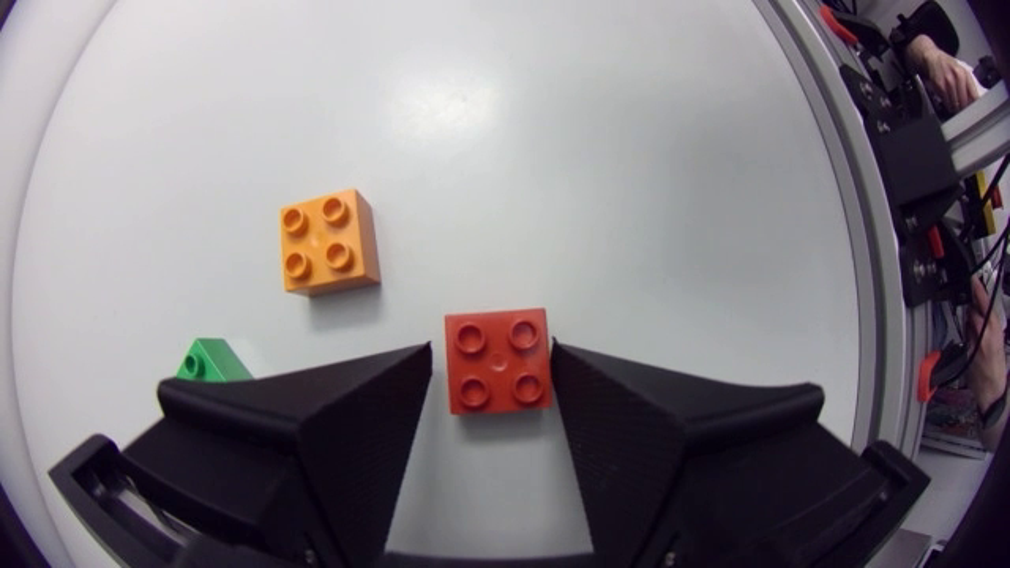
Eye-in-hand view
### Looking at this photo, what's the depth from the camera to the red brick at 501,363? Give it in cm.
Roughly 11.4 centimeters.

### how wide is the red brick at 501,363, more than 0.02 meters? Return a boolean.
True

